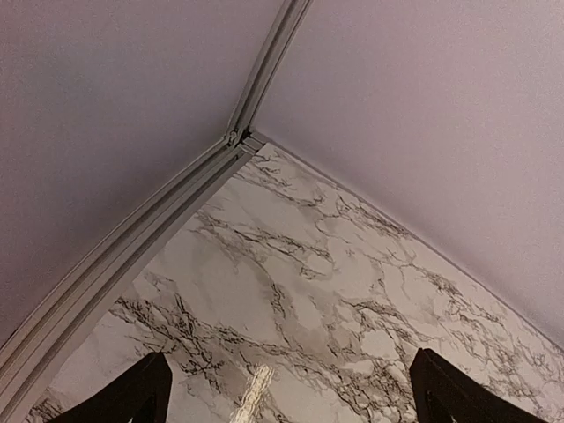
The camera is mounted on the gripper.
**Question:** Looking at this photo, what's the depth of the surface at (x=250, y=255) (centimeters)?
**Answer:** The camera is 33.0 cm from the surface at (x=250, y=255).

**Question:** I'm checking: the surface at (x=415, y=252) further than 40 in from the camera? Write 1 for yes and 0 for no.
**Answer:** 0

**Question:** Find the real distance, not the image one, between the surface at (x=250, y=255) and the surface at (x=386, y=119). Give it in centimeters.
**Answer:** 30.3 cm or so.

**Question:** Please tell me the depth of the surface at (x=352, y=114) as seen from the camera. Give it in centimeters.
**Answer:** 45.6 cm from the camera.

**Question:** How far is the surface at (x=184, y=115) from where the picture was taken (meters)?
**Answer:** I'd estimate 0.321 m.

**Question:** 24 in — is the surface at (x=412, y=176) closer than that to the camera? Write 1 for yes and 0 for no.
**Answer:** 1

